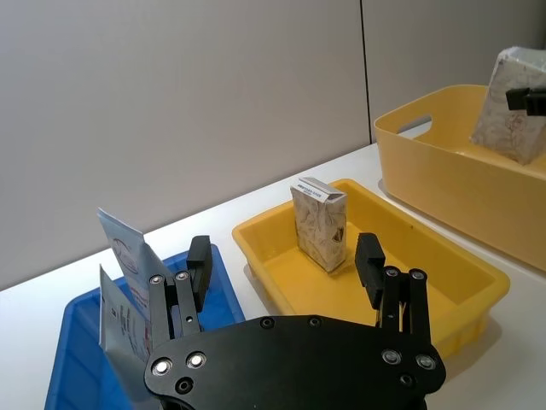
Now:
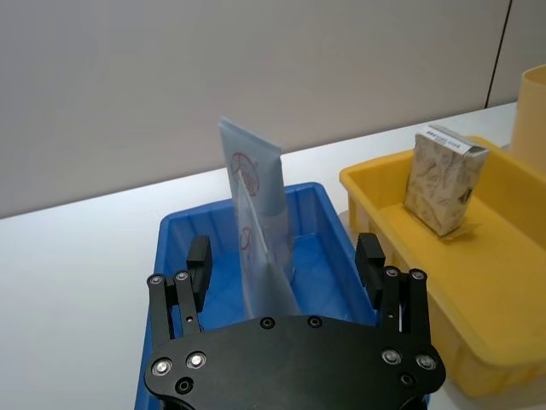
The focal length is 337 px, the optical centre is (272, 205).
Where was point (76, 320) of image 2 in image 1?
out of view
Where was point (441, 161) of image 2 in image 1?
[312, 208]
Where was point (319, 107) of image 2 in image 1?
[220, 166]
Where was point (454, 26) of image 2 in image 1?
[325, 82]
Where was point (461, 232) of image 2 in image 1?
[344, 266]
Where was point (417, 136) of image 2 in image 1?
[291, 188]
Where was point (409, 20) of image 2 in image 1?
[285, 82]
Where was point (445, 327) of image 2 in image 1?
hidden
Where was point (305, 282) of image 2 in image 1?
hidden
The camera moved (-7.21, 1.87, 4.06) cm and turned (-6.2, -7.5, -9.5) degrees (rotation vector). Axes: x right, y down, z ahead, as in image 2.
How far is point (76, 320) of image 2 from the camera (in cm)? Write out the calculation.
Match in image 1: out of view, so can't triangulate
Estimated depth ≈ 35.1 cm
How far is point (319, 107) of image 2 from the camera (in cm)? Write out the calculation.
Match in image 1: (220, 166)
Lens distortion: small
Corrected for the turn = (220, 166) rotated by (6.2, 7.5, 9.5) degrees = (274, 125)
Shift in x = 274 - 319 = -45 px
Pixels from centre = 274 - 272 = 2 px
Depth = (focal length * move right - pixels from centre * move ahead) / shift = (337 * (-7.21) - 2 * 4.06) / (-45) = (-2429.77 - 8.12) / (-45) = -2437.89 / (-45) = 54.2 cm
